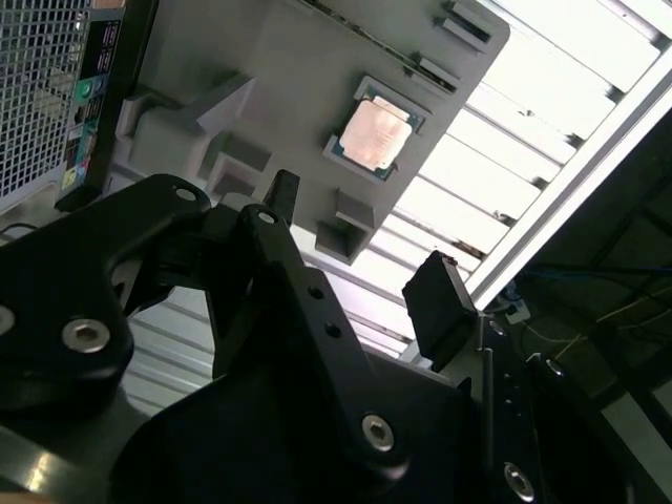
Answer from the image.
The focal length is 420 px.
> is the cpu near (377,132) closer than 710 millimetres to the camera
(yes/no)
yes
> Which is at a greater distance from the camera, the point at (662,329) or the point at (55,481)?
the point at (662,329)
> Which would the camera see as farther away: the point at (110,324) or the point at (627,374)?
the point at (627,374)
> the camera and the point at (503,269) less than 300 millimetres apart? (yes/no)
no
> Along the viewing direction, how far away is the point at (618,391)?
1564 millimetres
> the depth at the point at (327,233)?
344 millimetres
